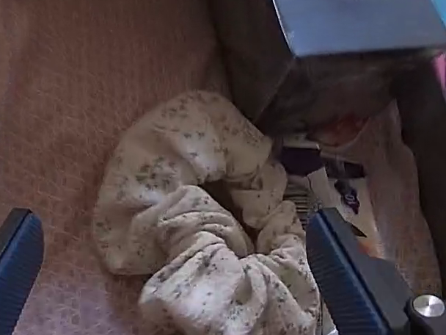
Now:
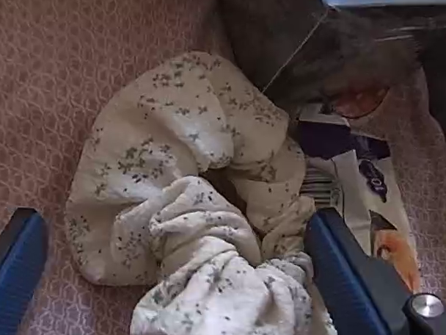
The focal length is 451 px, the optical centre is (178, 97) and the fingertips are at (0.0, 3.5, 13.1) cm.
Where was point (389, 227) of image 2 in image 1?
[361, 235]
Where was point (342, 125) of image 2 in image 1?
[314, 149]
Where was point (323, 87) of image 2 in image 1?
[306, 118]
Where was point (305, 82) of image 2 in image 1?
[289, 113]
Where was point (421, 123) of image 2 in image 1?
[394, 148]
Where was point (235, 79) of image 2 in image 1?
[229, 112]
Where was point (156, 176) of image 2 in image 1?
[164, 185]
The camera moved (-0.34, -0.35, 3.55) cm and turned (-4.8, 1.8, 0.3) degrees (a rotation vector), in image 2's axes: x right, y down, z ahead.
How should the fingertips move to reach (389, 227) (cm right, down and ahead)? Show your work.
Same point in image 1: (361, 235)
Lens distortion: too large to triangulate
Estimated depth ≈ 13.7 cm
Right of the camera ≈ 7.2 cm
Down from the camera ≈ 4.4 cm
From the fingertips = (right, down, depth) - fingertips = (7.2, 4.4, 13.7) - (0.0, 3.5, 13.1) = (7.2, 0.9, 0.6) cm
Would the fingertips close on that exact spot? no
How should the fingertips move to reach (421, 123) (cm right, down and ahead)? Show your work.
Same point in image 1: (394, 148)
Lens distortion: too large to triangulate
Estimated depth ≈ 16.8 cm
Right of the camera ≈ 10.1 cm
Down from the camera ≈ 1.1 cm
From the fingertips = (right, down, depth) - fingertips = (10.1, 1.1, 16.8) - (0.0, 3.5, 13.1) = (10.1, -2.4, 3.7) cm
Would the fingertips close on that exact spot? no
